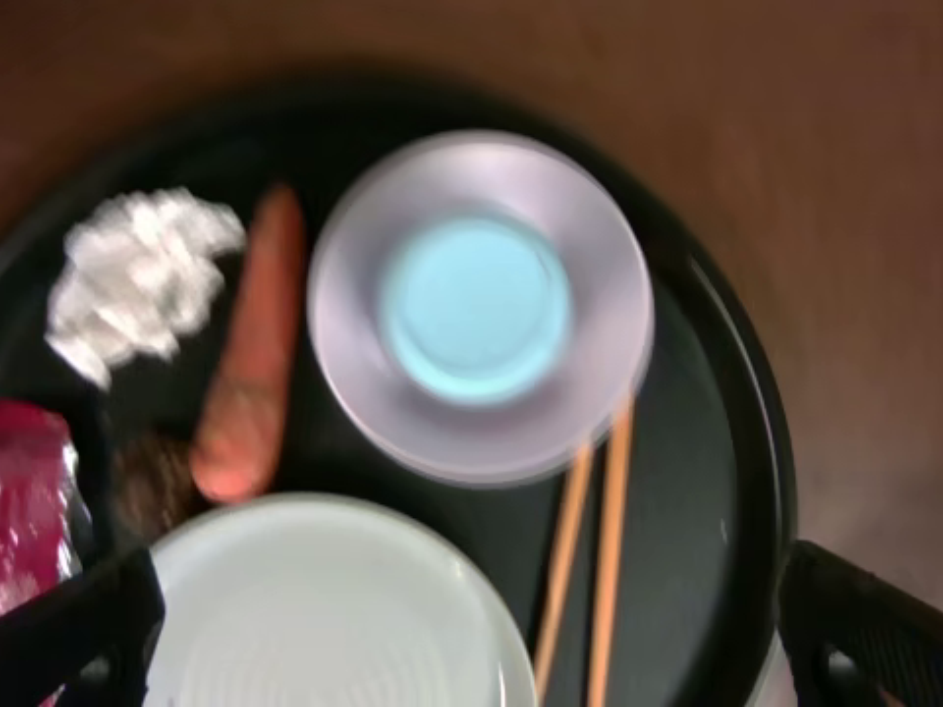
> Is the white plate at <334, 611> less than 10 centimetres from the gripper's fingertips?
No.
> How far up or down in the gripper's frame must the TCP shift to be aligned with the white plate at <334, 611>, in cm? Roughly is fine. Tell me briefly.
Go 14 centimetres down.
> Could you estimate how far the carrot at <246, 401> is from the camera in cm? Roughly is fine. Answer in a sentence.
The camera is separated from the carrot at <246, 401> by 25 centimetres.
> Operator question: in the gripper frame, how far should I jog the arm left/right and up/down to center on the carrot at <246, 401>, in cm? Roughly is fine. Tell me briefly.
Move the gripper 9 centimetres left and 5 centimetres down.
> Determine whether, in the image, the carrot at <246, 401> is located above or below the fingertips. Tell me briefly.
In the image, the carrot at <246, 401> is above the fingertips.
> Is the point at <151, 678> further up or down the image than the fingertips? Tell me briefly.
The point at <151, 678> is further down in the image.
